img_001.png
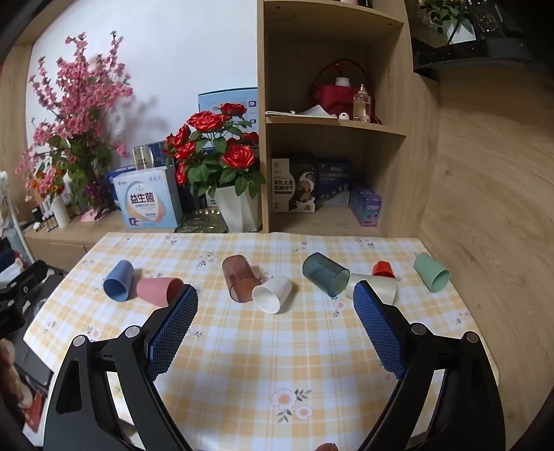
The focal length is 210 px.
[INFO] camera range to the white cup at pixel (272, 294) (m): 0.415
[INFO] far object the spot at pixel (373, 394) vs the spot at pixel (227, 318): spot at pixel (227, 318)
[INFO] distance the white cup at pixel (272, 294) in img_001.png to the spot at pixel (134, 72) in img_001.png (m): 1.187
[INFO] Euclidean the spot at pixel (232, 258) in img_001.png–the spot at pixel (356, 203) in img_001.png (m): 0.569
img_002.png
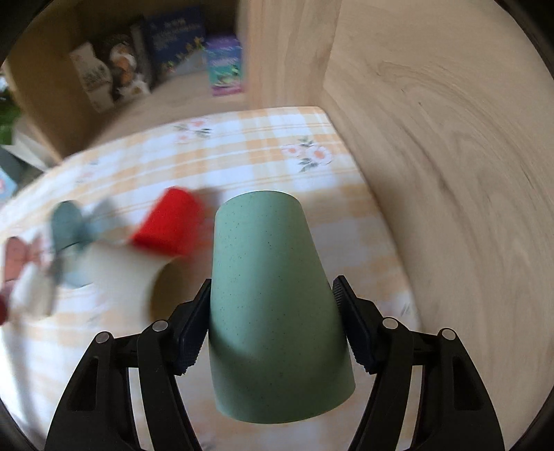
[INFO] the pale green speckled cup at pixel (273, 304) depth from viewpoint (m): 0.077
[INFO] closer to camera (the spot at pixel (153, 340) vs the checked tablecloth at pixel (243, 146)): spot at pixel (153, 340)
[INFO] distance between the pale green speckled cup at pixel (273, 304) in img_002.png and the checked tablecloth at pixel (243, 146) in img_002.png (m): 0.259
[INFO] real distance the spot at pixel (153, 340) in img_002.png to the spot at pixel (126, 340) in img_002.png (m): 0.020
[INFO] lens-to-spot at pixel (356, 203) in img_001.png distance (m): 0.811
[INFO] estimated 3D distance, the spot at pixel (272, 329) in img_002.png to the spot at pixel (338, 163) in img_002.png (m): 0.263
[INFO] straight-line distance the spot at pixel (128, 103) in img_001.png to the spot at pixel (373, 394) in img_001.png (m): 1.396
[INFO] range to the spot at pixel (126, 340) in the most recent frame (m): 0.065
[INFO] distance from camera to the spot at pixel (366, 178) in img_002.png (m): 0.276
